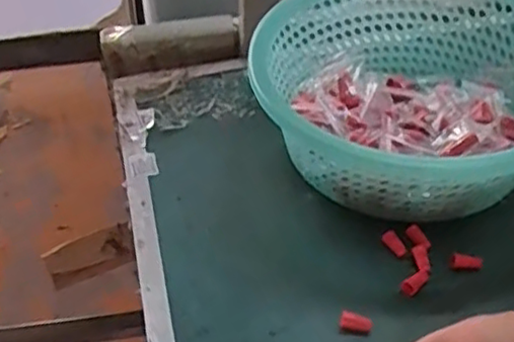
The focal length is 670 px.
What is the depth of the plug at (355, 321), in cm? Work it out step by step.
Endpoints: (338, 319), (372, 328)
Physical size ≈ 2.6 cm
Size in the image = √((372 − 338)² + (328 − 319)²) = 35 px
Depth = focal length × physical size ÷ size in the image = 670 × 2.6 ÷ 35 = 49.8 cm
